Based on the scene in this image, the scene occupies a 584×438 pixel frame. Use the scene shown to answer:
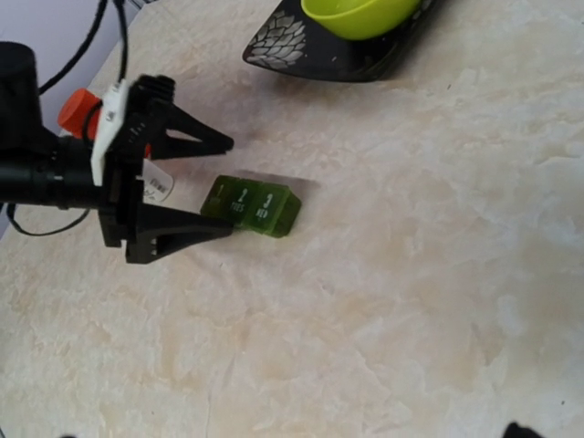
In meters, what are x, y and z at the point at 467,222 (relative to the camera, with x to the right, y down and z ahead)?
(0.114, 0.002, 0.284)

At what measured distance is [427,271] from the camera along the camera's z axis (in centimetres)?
28.5

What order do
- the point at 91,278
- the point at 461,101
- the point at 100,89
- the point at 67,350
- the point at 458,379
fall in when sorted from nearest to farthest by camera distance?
the point at 458,379, the point at 461,101, the point at 67,350, the point at 91,278, the point at 100,89

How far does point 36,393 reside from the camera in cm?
47.3

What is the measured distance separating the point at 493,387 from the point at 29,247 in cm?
65.2

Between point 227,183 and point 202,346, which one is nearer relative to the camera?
point 202,346

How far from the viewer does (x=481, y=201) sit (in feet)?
0.932

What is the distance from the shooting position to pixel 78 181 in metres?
0.330

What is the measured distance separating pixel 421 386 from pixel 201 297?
0.204 metres

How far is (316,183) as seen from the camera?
37.2cm

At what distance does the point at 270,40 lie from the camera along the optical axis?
1.557 feet

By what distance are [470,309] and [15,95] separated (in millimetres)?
319

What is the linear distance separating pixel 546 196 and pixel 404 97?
145 mm

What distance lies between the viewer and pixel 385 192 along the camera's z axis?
33.0 centimetres

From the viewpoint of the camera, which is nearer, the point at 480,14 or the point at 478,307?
the point at 478,307

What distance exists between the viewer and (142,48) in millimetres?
732

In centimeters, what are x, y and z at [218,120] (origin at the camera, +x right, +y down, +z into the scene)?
(-7.5, -10.7, 49.5)

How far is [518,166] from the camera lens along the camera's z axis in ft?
0.916

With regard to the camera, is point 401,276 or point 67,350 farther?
point 67,350

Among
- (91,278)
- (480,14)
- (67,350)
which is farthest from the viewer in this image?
(91,278)

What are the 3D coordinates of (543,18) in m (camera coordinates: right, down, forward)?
(0.197, -0.154, 0.314)

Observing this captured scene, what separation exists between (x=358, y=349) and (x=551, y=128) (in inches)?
7.53

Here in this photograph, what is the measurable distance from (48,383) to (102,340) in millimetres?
102
